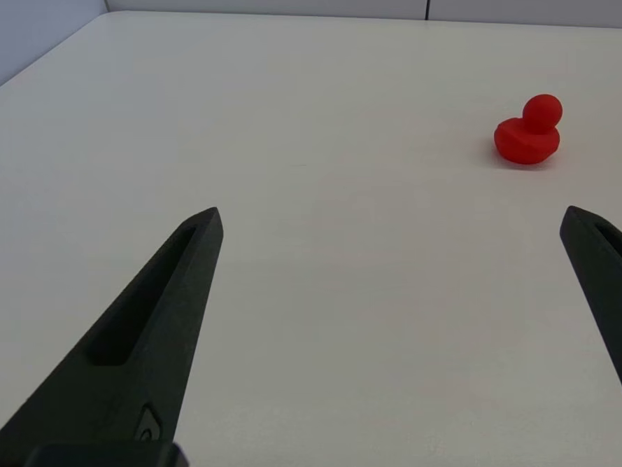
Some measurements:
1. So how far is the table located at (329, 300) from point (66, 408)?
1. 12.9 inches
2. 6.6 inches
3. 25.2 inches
2.
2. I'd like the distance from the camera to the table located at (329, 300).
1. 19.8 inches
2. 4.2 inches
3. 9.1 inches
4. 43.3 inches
3.
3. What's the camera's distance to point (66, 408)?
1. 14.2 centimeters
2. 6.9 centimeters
2.
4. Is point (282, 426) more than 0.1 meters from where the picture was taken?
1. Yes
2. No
1.
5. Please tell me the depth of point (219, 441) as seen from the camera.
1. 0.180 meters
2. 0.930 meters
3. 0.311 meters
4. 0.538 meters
1.
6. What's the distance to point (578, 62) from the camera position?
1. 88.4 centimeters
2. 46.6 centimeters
2.
